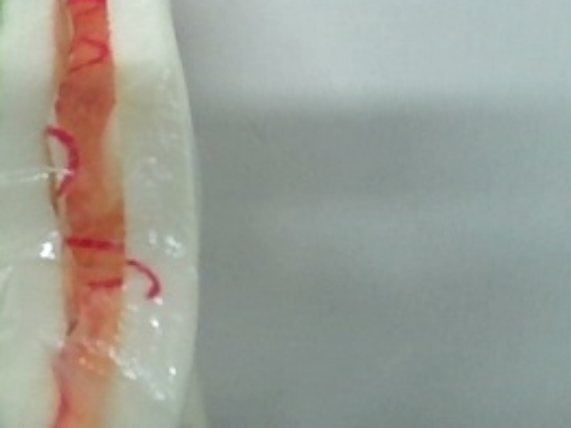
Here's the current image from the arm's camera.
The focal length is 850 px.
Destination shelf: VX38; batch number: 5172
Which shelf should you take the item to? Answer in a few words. Shelf VX38
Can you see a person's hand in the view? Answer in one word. No
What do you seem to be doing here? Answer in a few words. Probably handling a wrapped sandwich-like item
How far is point (394,334) to the spot seen at (475,60), in millimeters? About 93 mm
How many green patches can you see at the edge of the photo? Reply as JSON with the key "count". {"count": 1}
